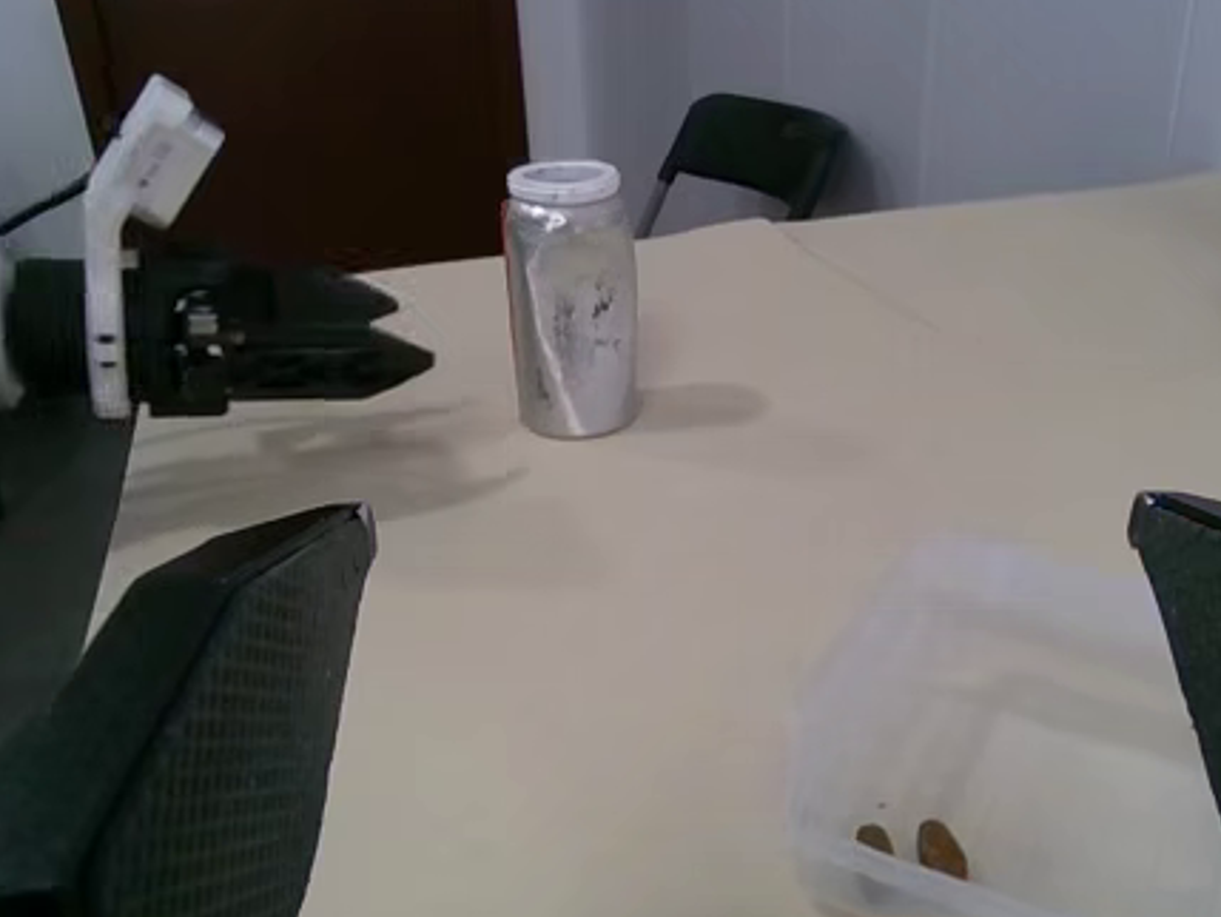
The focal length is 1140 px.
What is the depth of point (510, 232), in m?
0.467
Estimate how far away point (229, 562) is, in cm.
7.9
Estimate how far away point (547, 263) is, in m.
0.464
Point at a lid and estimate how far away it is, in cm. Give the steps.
Location: (547, 183)
Edges: (508, 182), (619, 182)
Size in the image = 619 − 508 = 111 px
Real size ≈ 4.5 cm
Distance from the camera = focal length × real size ÷ size in the image = 1140 × 4.5 ÷ 111 = 46.2 cm
